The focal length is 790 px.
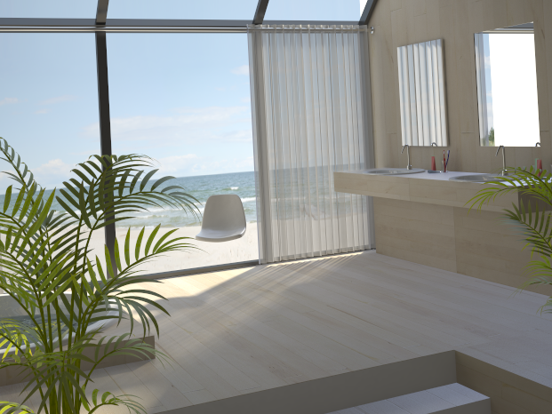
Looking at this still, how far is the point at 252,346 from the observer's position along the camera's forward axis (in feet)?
14.9

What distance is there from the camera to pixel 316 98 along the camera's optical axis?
22.9 feet

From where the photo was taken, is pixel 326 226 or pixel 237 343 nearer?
pixel 237 343

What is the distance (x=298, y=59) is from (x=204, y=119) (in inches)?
401

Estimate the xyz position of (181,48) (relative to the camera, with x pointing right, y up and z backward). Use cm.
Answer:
(-203, 340, -1671)

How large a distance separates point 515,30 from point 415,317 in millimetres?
2158

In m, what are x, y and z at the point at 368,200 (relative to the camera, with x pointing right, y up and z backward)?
(0.86, 0.06, -7.33)

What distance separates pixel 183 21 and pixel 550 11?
302cm

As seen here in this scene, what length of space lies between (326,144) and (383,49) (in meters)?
1.02

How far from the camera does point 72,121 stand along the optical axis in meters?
16.3

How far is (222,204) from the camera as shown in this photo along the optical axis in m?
6.53

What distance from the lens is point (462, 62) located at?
6.02 metres

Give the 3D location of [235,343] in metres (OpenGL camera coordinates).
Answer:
(-0.23, -0.77, -4.62)

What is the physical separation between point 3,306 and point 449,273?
10.8 ft

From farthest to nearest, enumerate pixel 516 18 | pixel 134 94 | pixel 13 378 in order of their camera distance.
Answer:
1. pixel 134 94
2. pixel 516 18
3. pixel 13 378

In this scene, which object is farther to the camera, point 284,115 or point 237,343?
point 284,115

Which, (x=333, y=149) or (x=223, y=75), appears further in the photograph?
(x=223, y=75)

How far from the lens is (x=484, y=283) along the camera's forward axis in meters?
5.75

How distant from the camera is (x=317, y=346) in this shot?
4.45 metres

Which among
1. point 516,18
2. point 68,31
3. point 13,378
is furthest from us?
point 68,31

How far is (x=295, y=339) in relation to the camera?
15.1 ft

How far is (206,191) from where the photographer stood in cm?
1710

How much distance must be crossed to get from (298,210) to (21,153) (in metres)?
10.5
